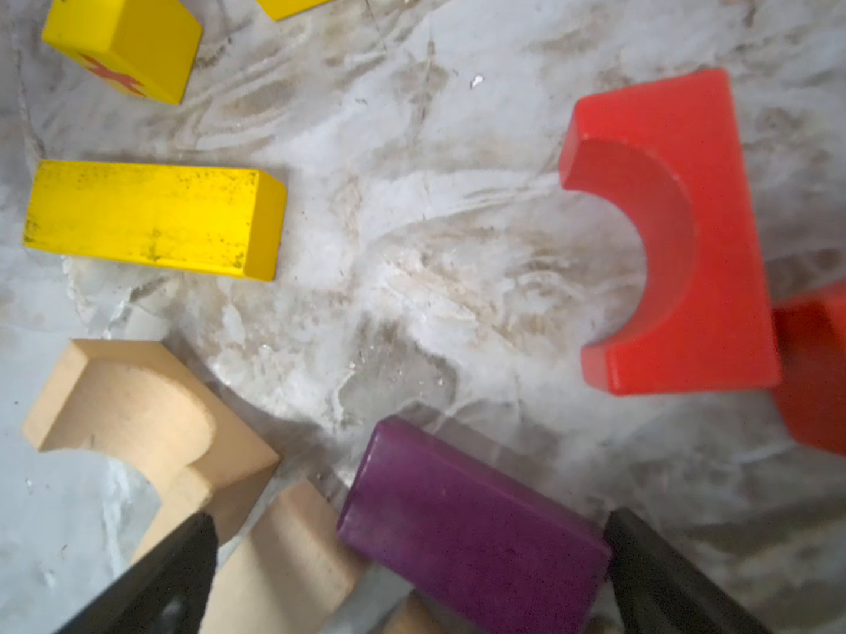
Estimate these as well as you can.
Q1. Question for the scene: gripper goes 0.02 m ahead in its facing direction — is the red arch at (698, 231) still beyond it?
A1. nope

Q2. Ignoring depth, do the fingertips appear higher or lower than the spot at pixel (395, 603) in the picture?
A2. higher

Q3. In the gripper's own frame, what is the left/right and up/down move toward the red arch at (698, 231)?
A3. right by 0.053 m, up by 0.066 m

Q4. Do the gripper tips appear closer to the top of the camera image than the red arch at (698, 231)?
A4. nope

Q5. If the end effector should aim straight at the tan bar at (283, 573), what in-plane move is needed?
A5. left by 0.033 m, down by 0.015 m

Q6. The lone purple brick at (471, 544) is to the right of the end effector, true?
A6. yep

